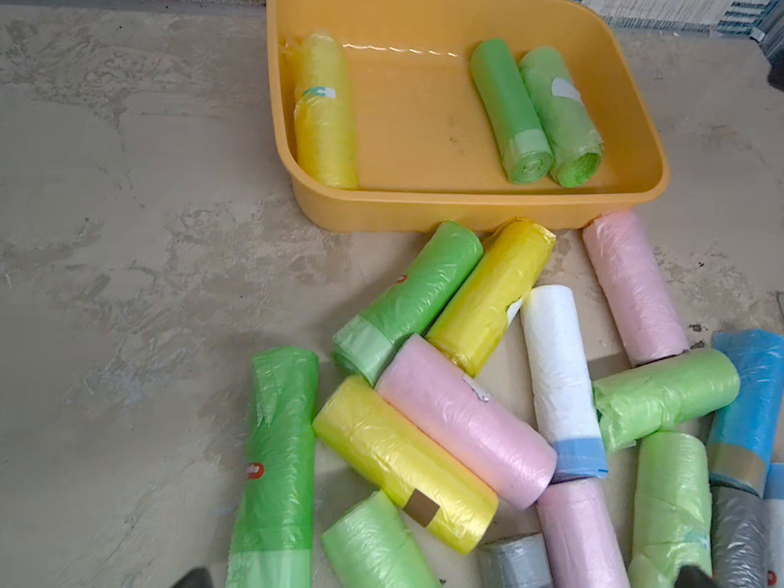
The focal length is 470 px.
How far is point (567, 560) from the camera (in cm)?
30.8
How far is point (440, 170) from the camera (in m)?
0.434
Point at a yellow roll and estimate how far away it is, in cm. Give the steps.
Position in the image: (447, 499)
Edges: (329, 398), (483, 531)
Span in the image = √((483 − 329)² + (531 − 398)²) = 203 px
Physical span ≈ 12.7 cm
Distance from the camera = focal length × physical span / span in the image = 470 × 12.7 / 203 = 29.4 cm
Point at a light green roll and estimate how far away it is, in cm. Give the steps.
Position in the image: (521, 140)
Edges: (487, 40), (534, 181)
Span in the image = √((534 − 487)² + (181 − 40)²) = 149 px
Physical span ≈ 15.0 cm
Distance from the camera = focal length × physical span / span in the image = 470 × 15.0 / 149 = 47.3 cm
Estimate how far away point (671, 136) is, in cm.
56.5
